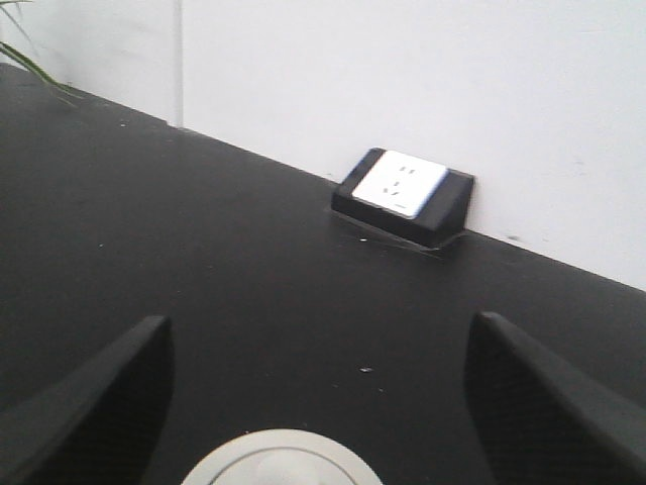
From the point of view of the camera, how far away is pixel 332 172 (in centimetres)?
72.6

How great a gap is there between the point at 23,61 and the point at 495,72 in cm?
86.5

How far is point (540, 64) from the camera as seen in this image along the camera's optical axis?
510mm

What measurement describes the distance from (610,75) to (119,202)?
54.2 centimetres

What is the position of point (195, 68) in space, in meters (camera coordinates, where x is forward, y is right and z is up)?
(0.852, -0.218, 0.272)

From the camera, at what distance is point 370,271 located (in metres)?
0.495

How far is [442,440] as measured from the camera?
0.312m

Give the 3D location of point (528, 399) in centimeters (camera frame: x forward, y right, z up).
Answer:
(9.0, 3.7, -3.1)

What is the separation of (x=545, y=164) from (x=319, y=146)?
316 millimetres

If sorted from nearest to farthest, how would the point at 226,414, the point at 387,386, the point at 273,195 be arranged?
the point at 226,414, the point at 387,386, the point at 273,195

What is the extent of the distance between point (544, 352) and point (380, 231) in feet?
1.586

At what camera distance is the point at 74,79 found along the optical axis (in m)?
1.115

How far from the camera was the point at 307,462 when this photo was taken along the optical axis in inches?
7.10

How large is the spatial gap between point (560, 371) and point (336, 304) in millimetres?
350

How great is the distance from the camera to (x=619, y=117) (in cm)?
48.0

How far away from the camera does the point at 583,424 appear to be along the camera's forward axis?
0.242ft

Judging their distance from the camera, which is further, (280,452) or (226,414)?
(226,414)

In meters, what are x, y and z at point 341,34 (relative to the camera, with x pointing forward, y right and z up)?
(0.652, 0.025, 0.252)

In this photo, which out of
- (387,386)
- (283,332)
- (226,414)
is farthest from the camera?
(283,332)

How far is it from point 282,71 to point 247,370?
0.505m

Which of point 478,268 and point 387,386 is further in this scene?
point 478,268

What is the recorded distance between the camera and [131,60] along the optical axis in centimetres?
96.5

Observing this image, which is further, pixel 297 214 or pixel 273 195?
pixel 273 195
